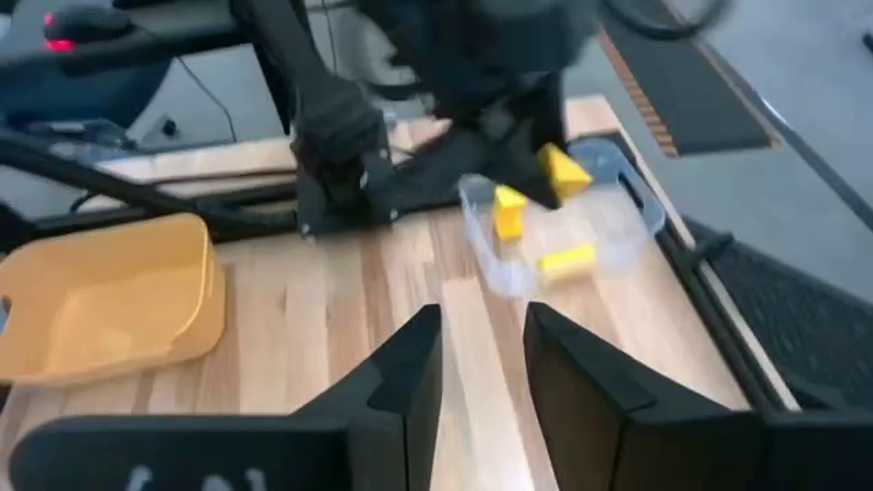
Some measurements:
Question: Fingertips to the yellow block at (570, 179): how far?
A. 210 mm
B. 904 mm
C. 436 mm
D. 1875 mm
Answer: A. 210 mm

